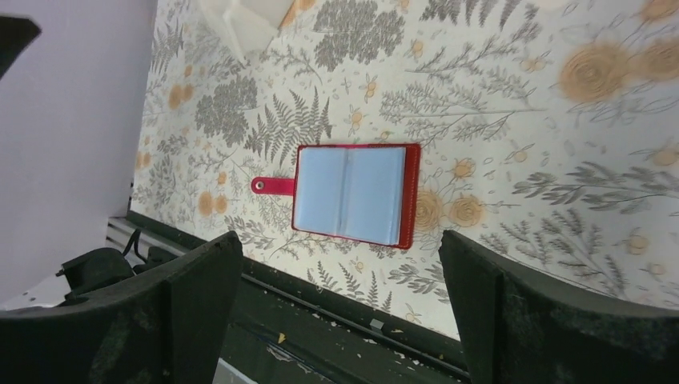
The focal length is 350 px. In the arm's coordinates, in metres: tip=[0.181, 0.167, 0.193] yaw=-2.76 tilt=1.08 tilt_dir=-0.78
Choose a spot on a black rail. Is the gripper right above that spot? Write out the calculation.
Black rail: pixel (320, 316)
Where the gripper would land: (474, 229)
Offset right in the picture ~ -0.175 m
Offset up in the picture ~ -0.102 m
Picture right, in the arm's axes = (cos(yaw), sin(yaw)) = (cos(-2.76), sin(-2.76)) = (-0.928, -0.372)
Picture up, in the arm's axes = (-sin(yaw), cos(yaw)) = (0.372, -0.928)
Move = offset right * picture right + offset up * picture up = -0.175 * (-0.928, -0.372) + (-0.102) * (0.372, -0.928) = (0.124, 0.160) m
Goal = tip + move = (0.181, 0.167) + (0.124, 0.160) = (0.305, 0.327) m
Length of the move = sqrt(0.124**2 + 0.160**2) = 0.202 m
Lined up (within 0.02 m)? 0.202 >= 0.02, so no
